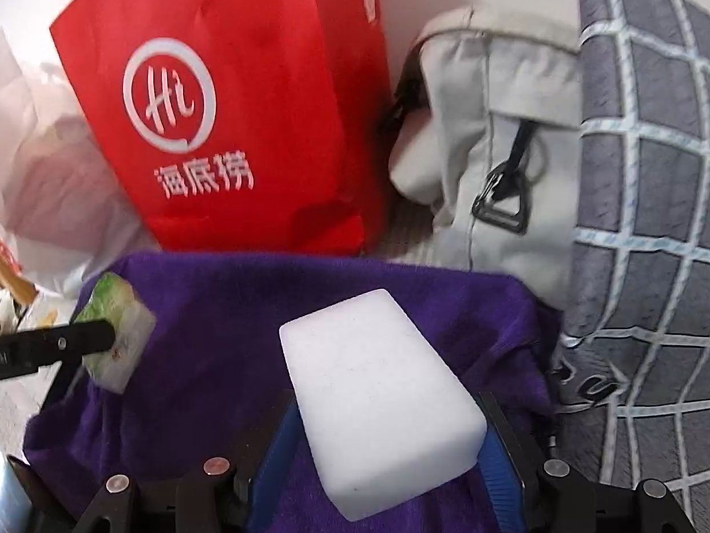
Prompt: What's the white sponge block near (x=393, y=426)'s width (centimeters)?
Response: 4.9 centimeters.

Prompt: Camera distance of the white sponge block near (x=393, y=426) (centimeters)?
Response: 9.5 centimeters.

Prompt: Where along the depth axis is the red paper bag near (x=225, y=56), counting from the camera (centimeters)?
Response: 14.3 centimeters.

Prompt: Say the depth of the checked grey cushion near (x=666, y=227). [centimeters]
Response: 10.3 centimeters.

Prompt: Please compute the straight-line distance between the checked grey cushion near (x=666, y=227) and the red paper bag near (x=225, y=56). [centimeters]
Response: 22.9 centimeters.

